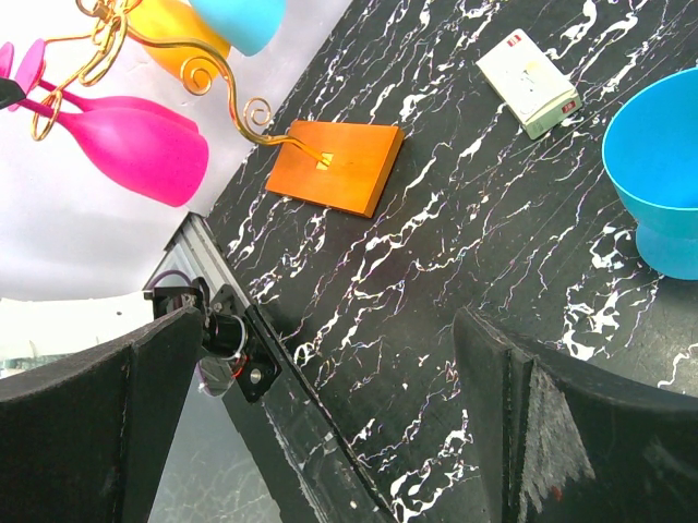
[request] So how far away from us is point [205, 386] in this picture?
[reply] 65.7 cm
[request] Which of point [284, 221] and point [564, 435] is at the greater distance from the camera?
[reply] point [284, 221]
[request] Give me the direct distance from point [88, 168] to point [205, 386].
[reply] 39.1 cm
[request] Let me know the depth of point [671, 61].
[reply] 38.8 cm
